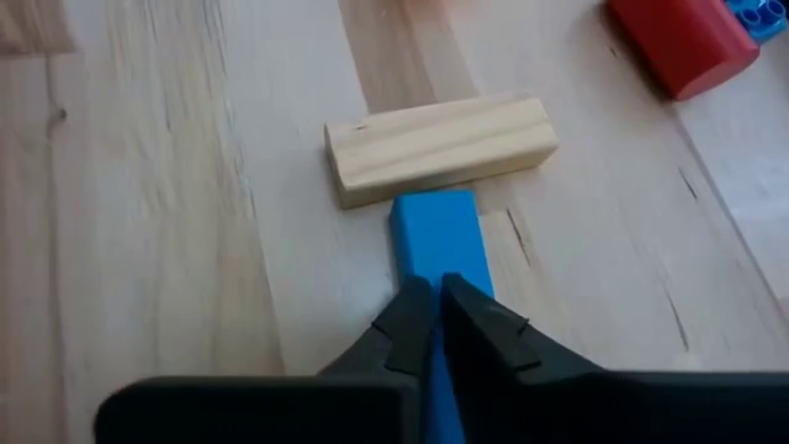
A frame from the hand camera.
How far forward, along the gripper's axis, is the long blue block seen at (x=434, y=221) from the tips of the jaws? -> 0.9 centimeters
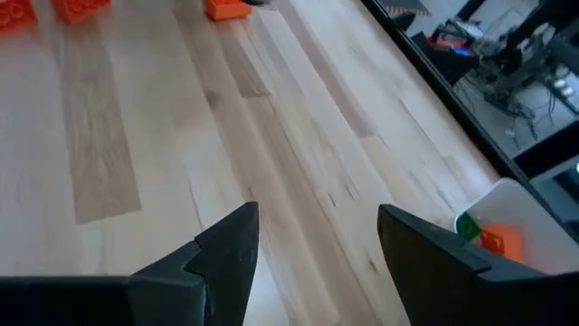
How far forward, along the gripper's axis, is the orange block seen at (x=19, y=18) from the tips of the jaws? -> 23.6 centimeters
